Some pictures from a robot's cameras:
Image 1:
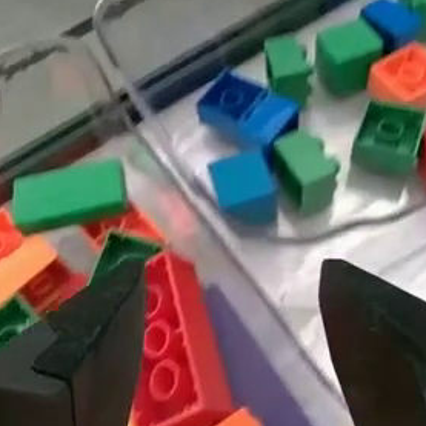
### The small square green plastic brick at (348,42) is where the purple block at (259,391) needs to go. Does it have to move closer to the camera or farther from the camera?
farther

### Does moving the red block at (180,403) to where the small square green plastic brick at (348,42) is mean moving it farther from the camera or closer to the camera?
farther

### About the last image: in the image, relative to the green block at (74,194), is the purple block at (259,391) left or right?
right

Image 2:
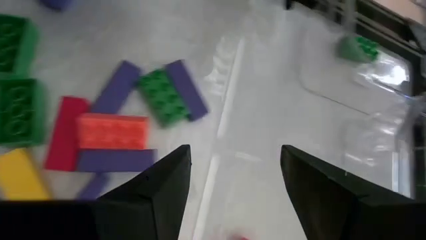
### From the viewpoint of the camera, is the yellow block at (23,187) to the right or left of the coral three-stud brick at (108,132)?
left

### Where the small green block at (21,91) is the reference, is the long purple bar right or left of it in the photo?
right

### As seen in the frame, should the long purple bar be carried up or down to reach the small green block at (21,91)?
up

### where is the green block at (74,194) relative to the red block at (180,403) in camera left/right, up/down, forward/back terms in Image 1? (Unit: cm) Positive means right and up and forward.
[-5.5, 7.4, 8.9]

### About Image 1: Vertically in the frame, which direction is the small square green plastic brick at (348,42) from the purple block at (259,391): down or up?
up

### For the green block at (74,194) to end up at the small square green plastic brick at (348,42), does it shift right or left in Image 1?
right

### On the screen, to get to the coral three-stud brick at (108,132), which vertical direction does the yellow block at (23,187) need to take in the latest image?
up

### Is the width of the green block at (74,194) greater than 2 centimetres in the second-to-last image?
yes

